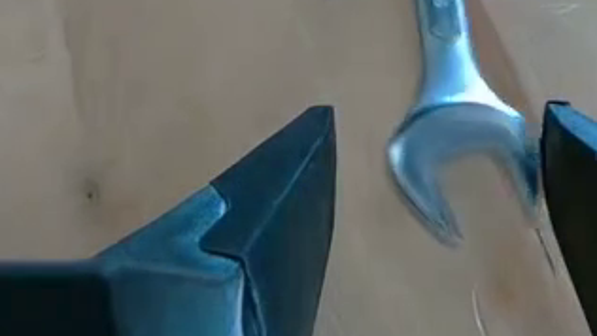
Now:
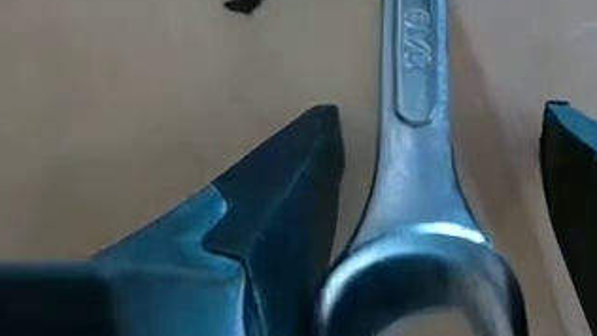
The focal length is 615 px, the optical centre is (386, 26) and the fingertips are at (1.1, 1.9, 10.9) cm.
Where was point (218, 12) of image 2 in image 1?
out of view
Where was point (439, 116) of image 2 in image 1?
[461, 37]
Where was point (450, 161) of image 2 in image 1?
[472, 61]
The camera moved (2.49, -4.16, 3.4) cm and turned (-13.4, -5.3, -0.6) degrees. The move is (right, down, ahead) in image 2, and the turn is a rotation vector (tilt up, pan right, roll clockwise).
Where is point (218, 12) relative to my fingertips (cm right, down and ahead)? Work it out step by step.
In image 1: out of view, so can't triangulate
Depth ≈ 11.4 cm
Right of the camera = (x - centre x) × depth / focal length = (218 - 386) × 11.4 / 615 = -3.1 cm
Down from the camera = (y - centre y) × depth / focal length = (12 - 26) × 11.4 / 615 = -0.3 cm
From the fingertips = (right, down, depth) - fingertips = (-3.1, -0.3, 11.4) - (1.1, 1.9, 10.9) = (-4.2, -2.2, 0.5) cm
Between the fingers? no
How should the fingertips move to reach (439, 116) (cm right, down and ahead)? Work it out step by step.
In image 1: (461, 37)
Lens distortion: small
Without the rotation = (461, 37) rotated by (13.4, 5.3, 0.6) degrees = (523, -109)
Shift in y = -109 - 116 = -225 px
Pixels from centre = -109 - 26 = -135 px
Depth = (focal length × move down - pixels from centre × move ahead) / shift = (615 × (-4.16) - (-135) × 3.4) / (-225) = (-2558.4 - (-459)) / (-225) = -2099.4 / (-225) = 9.3 cm
Right of the camera = (x - centre x) × depth / focal length = (439 - 386) × 9.3 / 615 = 0.8 cm
Down from the camera = (y - centre y) × depth / focal length = (116 - 26) × 9.3 / 615 = 1.4 cm
From the fingertips = (right, down, depth) - fingertips = (0.8, 1.4, 9.3) - (1.1, 1.9, 10.9) = (-0.3, -0.5, -1.6) cm
Between the fingers? maybe
